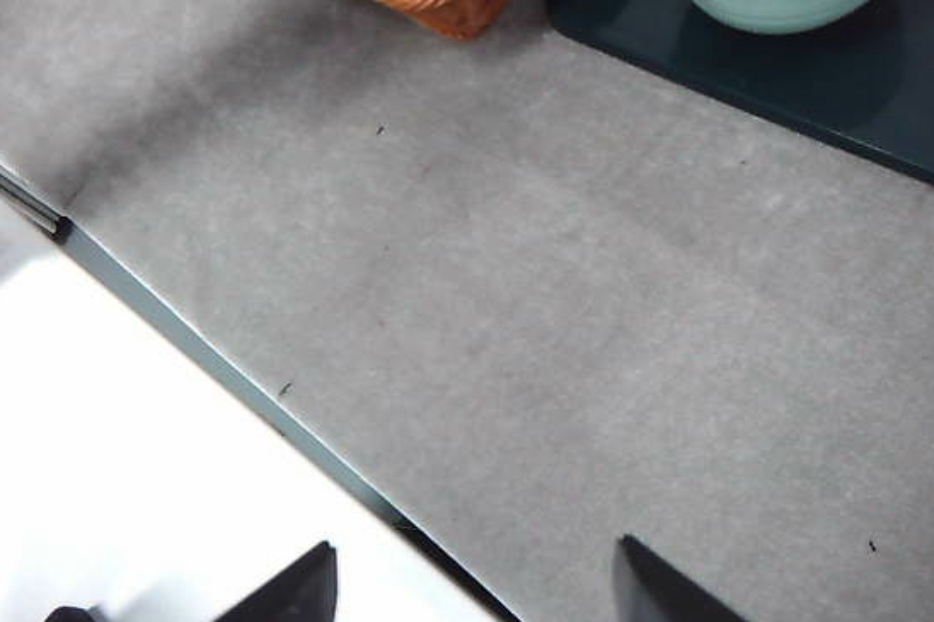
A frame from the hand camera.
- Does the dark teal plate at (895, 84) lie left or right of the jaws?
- For the dark teal plate at (895, 84), it's right.
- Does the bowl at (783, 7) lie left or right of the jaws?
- For the bowl at (783, 7), it's right.
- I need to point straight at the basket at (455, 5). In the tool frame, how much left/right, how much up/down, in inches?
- You'd move 0.3 in left and 4.2 in up.
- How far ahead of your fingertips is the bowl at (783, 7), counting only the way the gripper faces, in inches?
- 10.0 in from the fingertips.
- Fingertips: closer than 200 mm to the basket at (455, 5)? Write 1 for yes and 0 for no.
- 0
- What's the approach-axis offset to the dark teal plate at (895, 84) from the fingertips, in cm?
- It's 26.5 cm.
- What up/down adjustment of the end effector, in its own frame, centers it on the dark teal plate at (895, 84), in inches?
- The gripper should go 2.8 in up.
